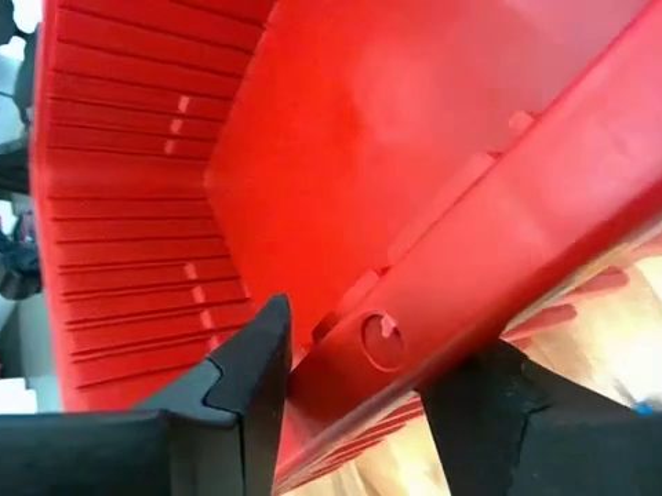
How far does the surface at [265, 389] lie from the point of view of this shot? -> It's 65 millimetres away.
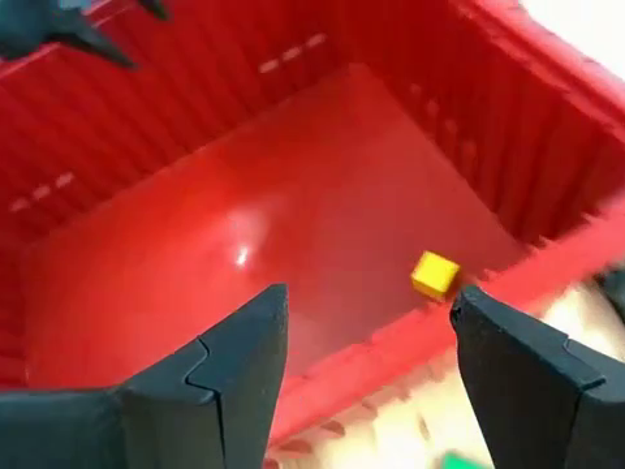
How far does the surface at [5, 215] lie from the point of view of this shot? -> It's 488 millimetres away.
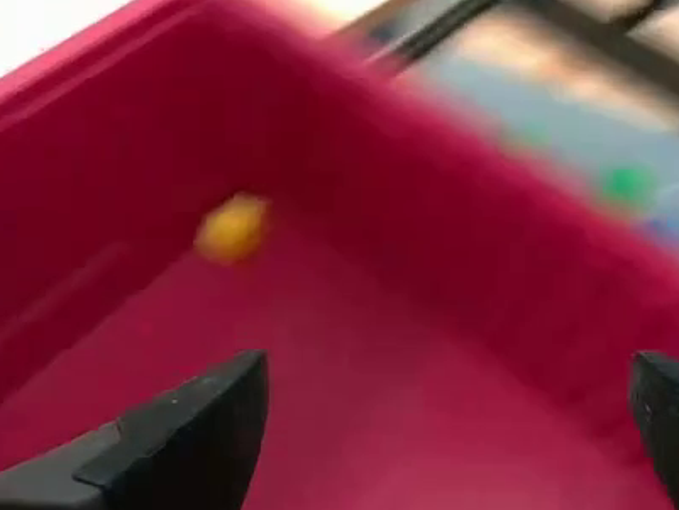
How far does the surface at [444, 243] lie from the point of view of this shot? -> It's 362 millimetres away.
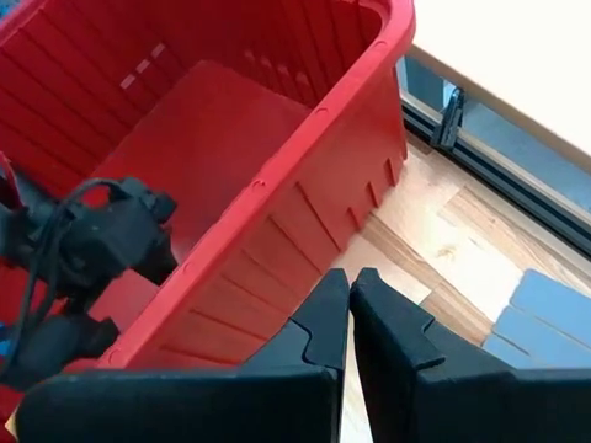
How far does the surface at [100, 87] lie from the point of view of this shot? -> It's 495 millimetres away.
